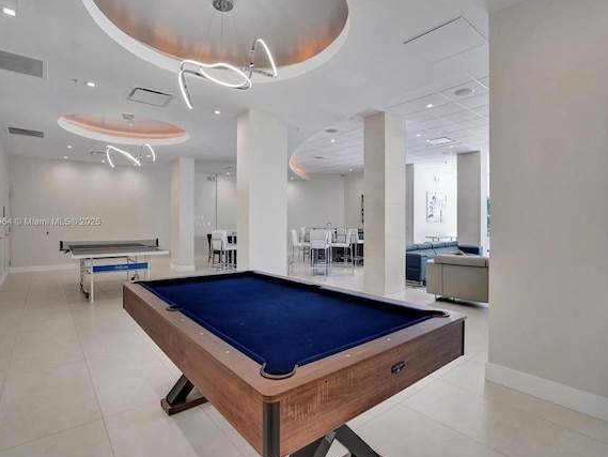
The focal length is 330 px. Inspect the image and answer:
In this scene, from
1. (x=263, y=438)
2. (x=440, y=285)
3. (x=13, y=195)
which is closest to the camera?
(x=263, y=438)

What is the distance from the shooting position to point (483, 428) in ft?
7.09

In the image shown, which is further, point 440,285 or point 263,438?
point 440,285

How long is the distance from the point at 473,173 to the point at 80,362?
9.64 m

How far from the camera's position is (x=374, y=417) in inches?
90.3

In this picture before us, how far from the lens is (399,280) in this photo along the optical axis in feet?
20.3

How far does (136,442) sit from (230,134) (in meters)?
5.65

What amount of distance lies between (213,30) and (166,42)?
62cm

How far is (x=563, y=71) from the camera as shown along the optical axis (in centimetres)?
241

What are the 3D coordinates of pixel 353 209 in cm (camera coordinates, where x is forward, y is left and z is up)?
(1373, -205, 81)

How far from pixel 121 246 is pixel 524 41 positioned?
7.61 m

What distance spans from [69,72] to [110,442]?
3.88 metres

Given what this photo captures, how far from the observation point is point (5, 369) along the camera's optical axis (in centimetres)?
304

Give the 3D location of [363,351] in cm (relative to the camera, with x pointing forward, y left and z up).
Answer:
(126, -23, -46)

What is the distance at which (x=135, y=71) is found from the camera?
3756 millimetres

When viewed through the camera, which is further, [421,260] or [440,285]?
[421,260]

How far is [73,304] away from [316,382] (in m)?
5.86

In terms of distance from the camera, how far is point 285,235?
18.1 feet

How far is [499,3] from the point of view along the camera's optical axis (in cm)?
264

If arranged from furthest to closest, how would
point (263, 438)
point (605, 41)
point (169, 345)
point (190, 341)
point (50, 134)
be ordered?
point (50, 134)
point (605, 41)
point (169, 345)
point (190, 341)
point (263, 438)

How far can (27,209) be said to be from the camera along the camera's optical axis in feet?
29.7

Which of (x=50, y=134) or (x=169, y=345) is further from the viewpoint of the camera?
(x=50, y=134)

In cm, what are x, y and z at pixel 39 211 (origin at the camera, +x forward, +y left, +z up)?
(922, 736, 48)
